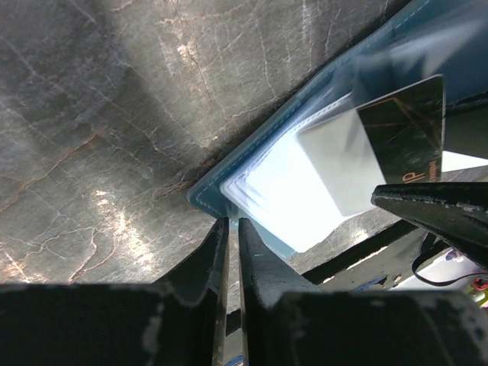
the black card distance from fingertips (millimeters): 83
